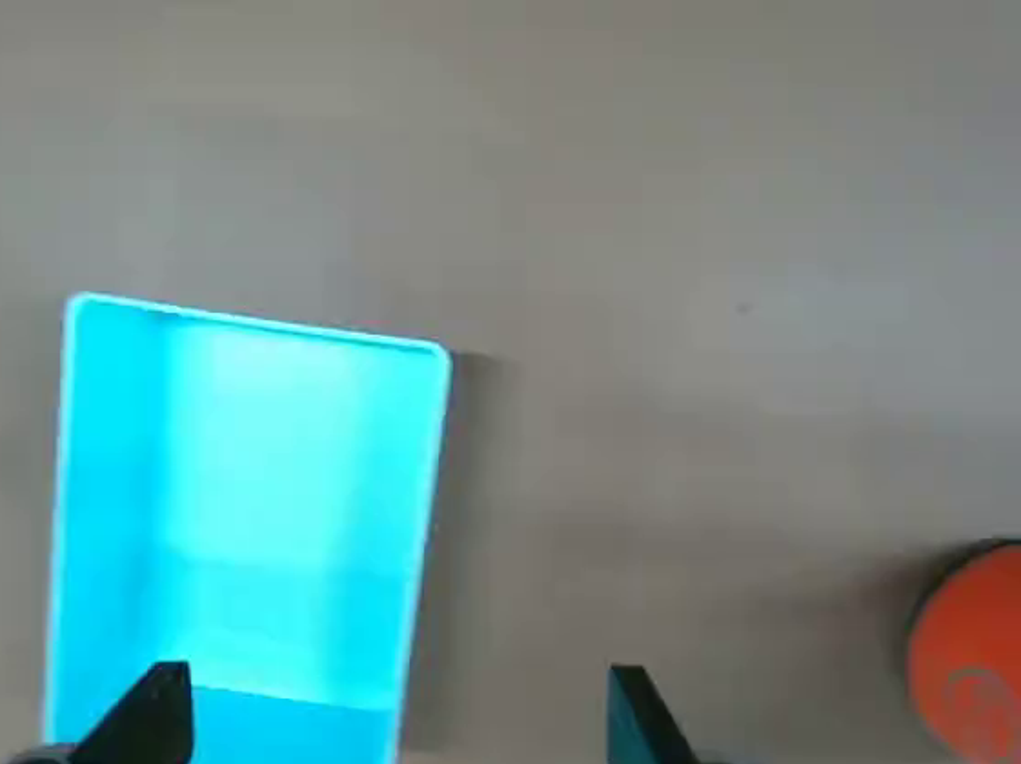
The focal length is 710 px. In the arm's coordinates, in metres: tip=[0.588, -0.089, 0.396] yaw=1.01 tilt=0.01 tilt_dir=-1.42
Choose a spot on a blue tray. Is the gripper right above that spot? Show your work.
Blue tray: at (242, 510)
Where the gripper would land: (443, 443)
Offset right in the picture ≈ -0.162 m
Offset up in the picture ≈ -0.053 m
Picture right, in the arm's axes = (cos(yaw), sin(yaw)) = (cos(1.01), sin(1.01)) = (0.532, 0.847)
Picture up, in the arm's axes = (-sin(yaw), cos(yaw)) = (-0.847, 0.532)
Move = offset right × picture right + offset up × picture up = -0.162 × (0.532, 0.847) + (-0.053) × (-0.847, 0.532) = (-0.041, -0.165) m
Target = tip + move = (0.588, -0.089) + (-0.041, -0.165) = (0.547, -0.254) m
Length of the move = √((-0.041)² + (-0.165)²) = 0.170 m
Lined up (within 0.02 m)? 0.170 ≥ 0.02, so no
